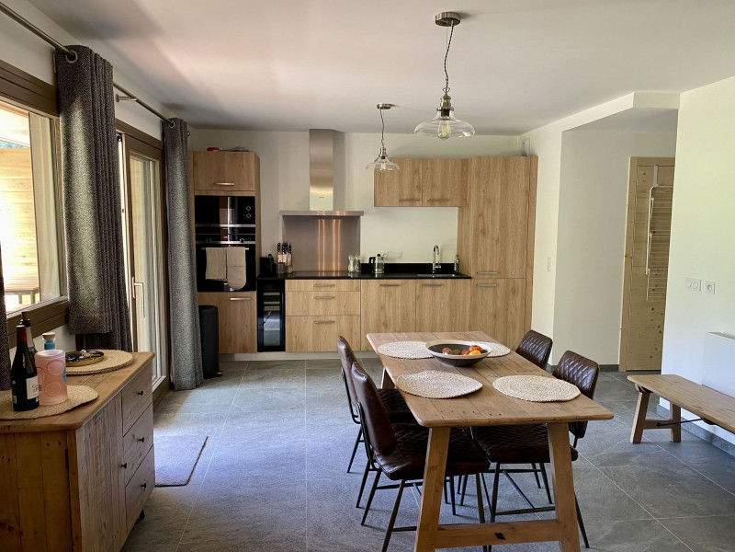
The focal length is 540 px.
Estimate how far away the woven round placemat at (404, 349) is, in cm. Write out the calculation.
Opposite edges: (377, 350), (428, 350)
Real span ≈ 31.3 cm
Span in the image = 428 - 377 = 51 px
Depth = focal length * real span / span in the image = 540 * 31.3 / 51 = 331.4 cm
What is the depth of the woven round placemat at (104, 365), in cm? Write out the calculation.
Opposite edges: (66, 367), (133, 356)
Real span ≈ 32.4 cm
Span in the image = sqrt((133 - 66)^2 + (367 - 356)^2) = 68 px
Depth = focal length * real span / span in the image = 540 * 32.4 / 68 = 257.3 cm
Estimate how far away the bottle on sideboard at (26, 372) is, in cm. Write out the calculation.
Opposite edges: (21, 323), (27, 410)
Real span ≈ 32.2 cm
Span in the image = sqrt((27 - 21)^2 + (410 - 323)^2) = 87 px
Depth = focal length * real span / span in the image = 540 * 32.2 / 87 = 199.9 cm
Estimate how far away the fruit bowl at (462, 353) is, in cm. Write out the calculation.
Opposite edges: (426, 346), (490, 352)
Real span ≈ 36.1 cm
Span in the image = sqrt((490 - 426)^2 + (352 - 346)^2) = 64 px
Depth = focal length * real span / span in the image = 540 * 36.1 / 64 = 304.6 cm
